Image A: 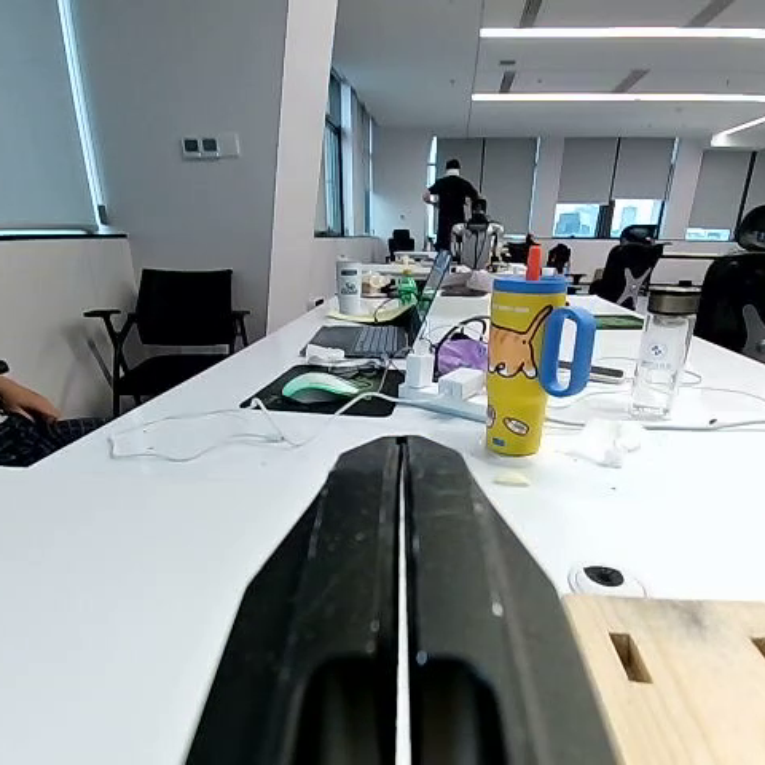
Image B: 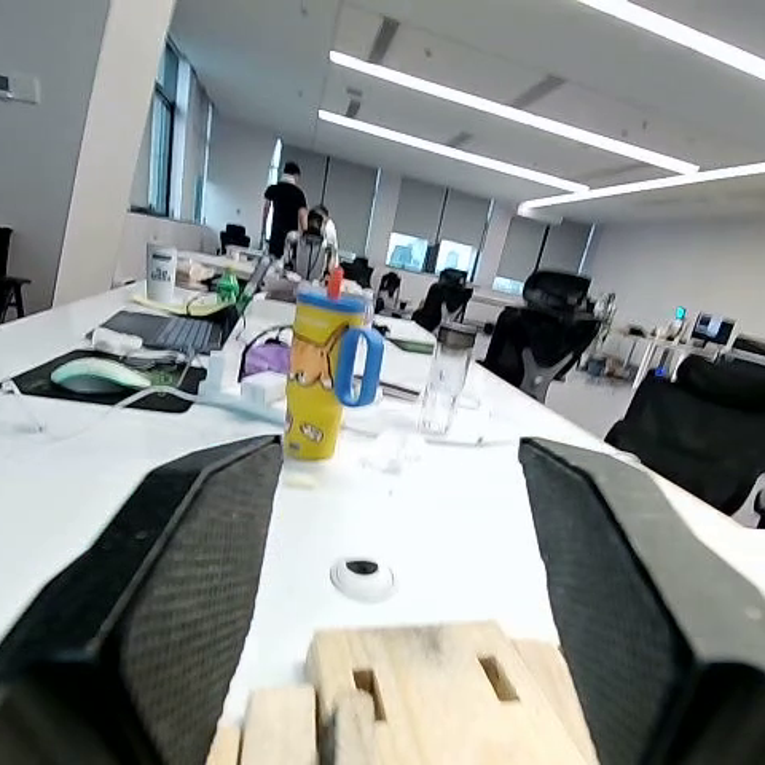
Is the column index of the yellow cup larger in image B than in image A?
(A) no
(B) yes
(A) no
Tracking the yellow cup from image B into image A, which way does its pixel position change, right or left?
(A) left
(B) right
(B) right
